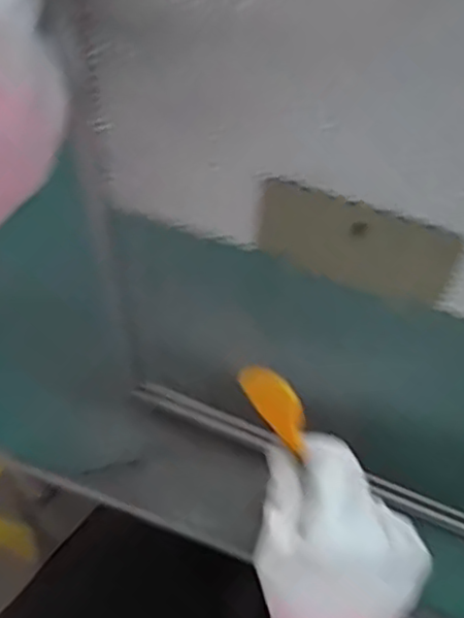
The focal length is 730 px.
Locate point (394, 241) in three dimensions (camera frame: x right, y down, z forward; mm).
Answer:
(66, -26, 299)

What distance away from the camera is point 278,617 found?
14.11 inches

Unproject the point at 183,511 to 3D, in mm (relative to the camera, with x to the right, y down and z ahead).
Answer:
(-32, 132, 461)

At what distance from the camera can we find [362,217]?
0.30 m

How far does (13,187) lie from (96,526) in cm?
43.7

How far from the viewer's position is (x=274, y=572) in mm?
360

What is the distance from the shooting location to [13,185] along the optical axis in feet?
0.94

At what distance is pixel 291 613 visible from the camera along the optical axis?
0.35m

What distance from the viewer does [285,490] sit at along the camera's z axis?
1.185ft

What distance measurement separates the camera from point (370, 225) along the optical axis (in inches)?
11.74

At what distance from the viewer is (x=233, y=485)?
1.531 ft

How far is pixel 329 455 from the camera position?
35.0 cm

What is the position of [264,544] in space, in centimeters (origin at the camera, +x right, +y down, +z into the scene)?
(1.7, 12.2, 36.4)
